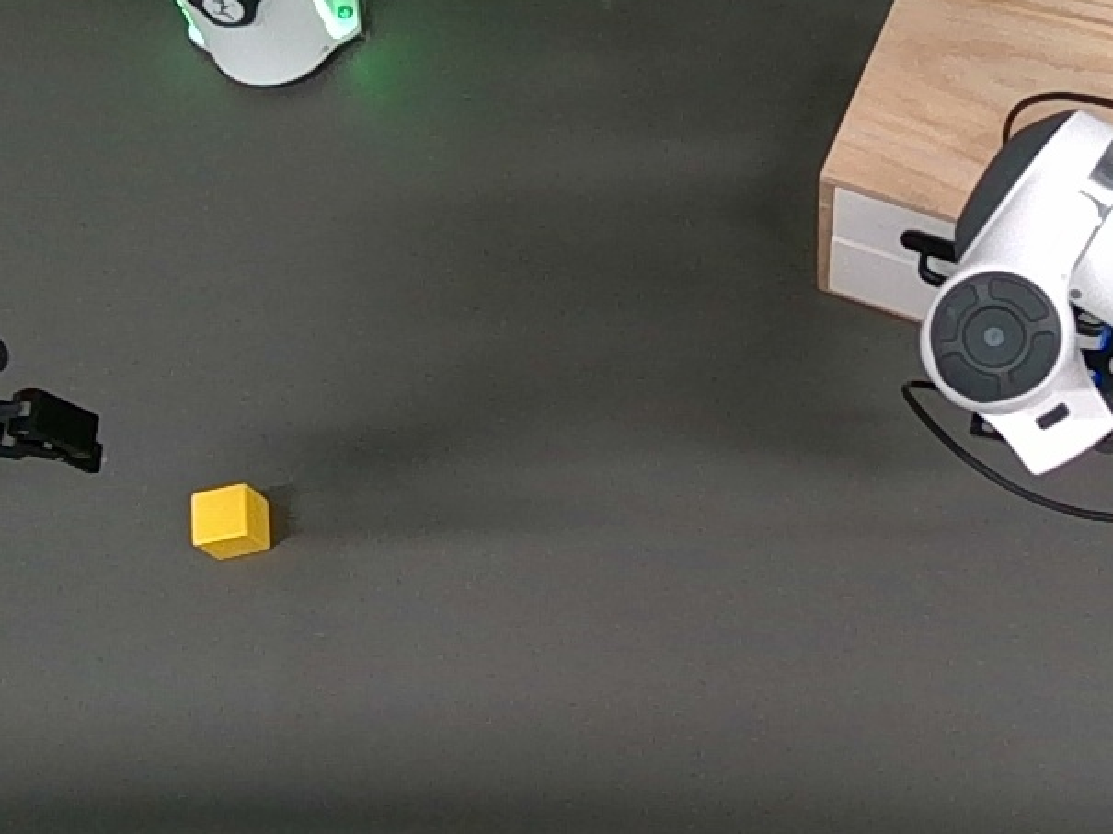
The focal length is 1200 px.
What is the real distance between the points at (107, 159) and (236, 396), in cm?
32.4
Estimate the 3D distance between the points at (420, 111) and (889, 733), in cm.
78.1
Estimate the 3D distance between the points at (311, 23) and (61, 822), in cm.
78.9
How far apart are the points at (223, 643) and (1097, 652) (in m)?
0.760
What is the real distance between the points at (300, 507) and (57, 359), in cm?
30.1
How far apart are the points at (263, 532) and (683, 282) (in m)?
0.451
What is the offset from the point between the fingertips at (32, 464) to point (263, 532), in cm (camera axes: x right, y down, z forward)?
5.4, 7.1, 26.4
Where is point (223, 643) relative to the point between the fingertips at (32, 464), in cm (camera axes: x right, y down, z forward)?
3.0, 16.5, 23.5
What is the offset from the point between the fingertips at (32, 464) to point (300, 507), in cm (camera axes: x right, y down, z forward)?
8.1, 4.9, 28.3
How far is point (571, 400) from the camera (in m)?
1.128
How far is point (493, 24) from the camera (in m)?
1.280
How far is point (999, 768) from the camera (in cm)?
99.9
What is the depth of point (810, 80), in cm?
123.2
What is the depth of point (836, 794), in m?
0.998
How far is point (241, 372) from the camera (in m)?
1.153
